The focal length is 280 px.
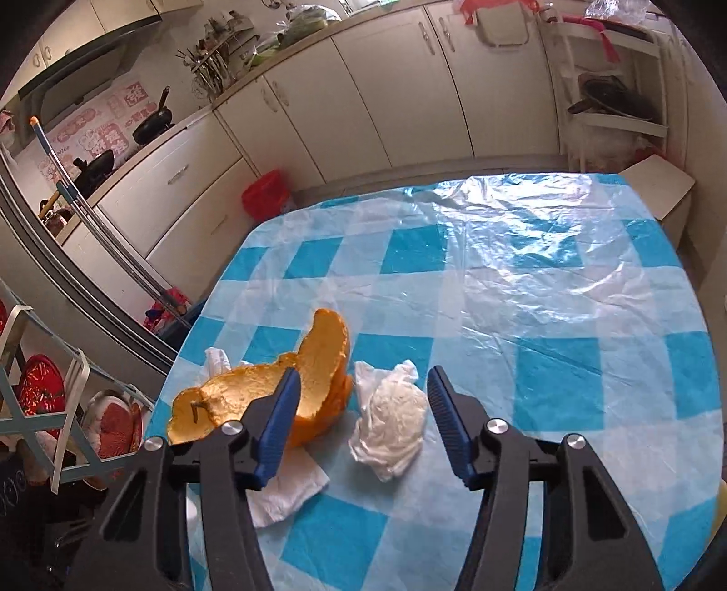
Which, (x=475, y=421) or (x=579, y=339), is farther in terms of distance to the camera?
(x=579, y=339)

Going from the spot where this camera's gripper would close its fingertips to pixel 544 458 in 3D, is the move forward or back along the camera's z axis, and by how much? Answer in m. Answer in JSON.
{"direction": "back", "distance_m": 0.068}

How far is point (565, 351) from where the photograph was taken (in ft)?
0.430

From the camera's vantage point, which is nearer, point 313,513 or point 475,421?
point 475,421

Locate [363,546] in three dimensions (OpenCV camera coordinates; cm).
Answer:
(0.0, 13.0, 10.9)

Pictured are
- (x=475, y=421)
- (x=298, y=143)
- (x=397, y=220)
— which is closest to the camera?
(x=475, y=421)

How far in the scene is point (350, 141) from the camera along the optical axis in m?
1.077

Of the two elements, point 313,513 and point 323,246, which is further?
point 323,246

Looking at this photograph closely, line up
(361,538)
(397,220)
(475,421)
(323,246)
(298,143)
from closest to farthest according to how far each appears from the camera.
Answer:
(475,421) < (361,538) < (397,220) < (323,246) < (298,143)

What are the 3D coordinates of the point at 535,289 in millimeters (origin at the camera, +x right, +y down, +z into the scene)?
(115, -11, 163)

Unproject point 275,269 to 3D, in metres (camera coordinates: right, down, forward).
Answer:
(-0.099, -0.040, 0.302)

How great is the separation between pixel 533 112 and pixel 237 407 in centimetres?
116.3

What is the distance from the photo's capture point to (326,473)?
14.6 centimetres

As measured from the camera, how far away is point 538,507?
8.9cm

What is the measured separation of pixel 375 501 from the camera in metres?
0.125

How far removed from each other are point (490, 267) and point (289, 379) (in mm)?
158

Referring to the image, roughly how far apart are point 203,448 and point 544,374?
0.532 feet

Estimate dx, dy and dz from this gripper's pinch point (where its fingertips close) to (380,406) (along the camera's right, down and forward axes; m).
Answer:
(0.008, 0.018, 0.016)

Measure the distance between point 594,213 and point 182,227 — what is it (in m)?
1.339

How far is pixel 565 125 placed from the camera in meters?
0.615

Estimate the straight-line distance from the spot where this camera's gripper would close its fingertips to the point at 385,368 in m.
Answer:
0.049

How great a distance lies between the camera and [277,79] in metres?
0.869

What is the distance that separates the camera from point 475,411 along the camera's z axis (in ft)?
0.276

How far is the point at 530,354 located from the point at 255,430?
5.76 inches

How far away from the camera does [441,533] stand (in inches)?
3.99

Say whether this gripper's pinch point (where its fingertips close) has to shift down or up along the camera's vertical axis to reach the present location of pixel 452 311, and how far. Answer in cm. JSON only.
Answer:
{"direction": "up", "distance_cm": 3.2}

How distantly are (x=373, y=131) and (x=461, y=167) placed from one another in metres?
0.400
